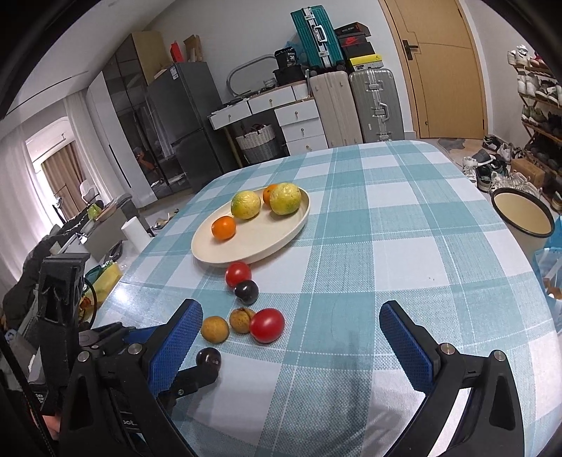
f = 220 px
What would you say the width of the tomato is? Tell me briefly.
The tomato: about 3 cm.
Camera-wise, the tomato or the cream plate, which is closer? Answer in a sentence.
The nearer one is the tomato.
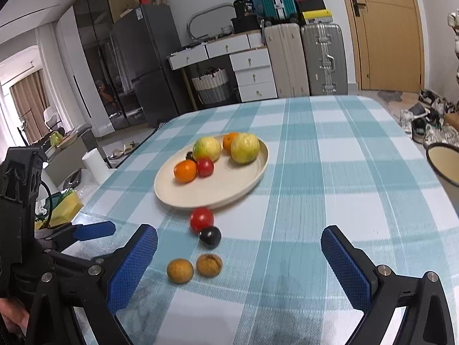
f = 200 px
What would you say the width of the dark plum is? Tell me briefly.
The dark plum: about 2 cm.
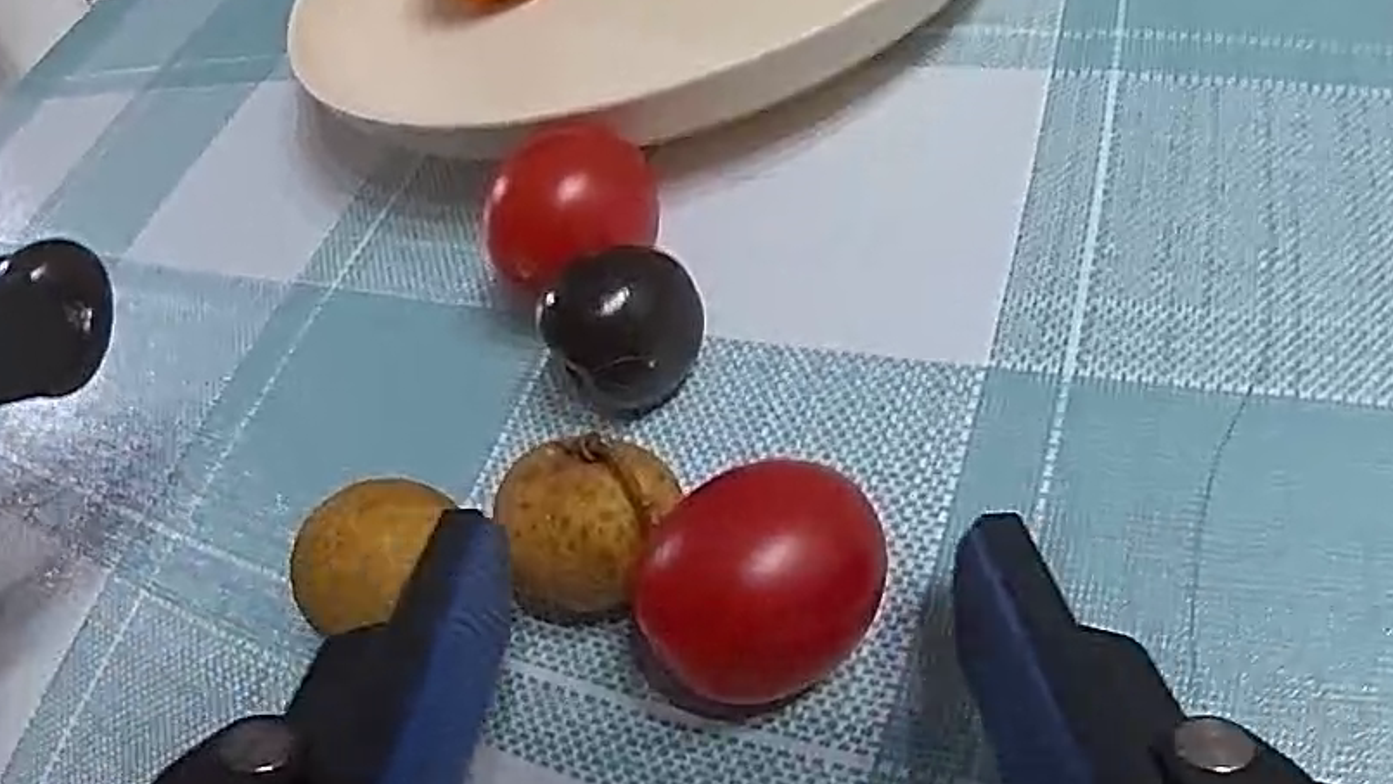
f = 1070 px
What would you say the width of the red tomato is? Tell me briefly.
The red tomato: about 3 cm.
